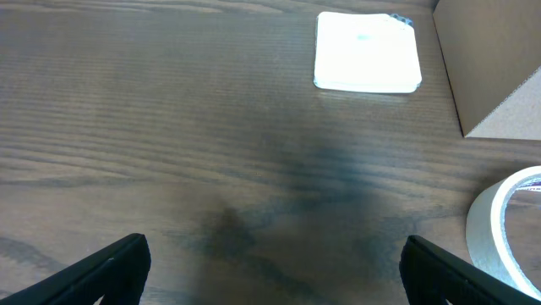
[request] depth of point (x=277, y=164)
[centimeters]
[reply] 19.5 cm
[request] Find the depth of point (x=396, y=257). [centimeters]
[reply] 16.3 cm
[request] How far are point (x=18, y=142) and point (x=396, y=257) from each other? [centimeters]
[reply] 29.1 cm
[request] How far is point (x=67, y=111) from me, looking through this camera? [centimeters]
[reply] 22.7 cm
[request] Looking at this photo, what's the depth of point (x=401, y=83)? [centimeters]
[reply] 20.8 cm
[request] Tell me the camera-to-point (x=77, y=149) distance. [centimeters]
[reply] 21.0 cm
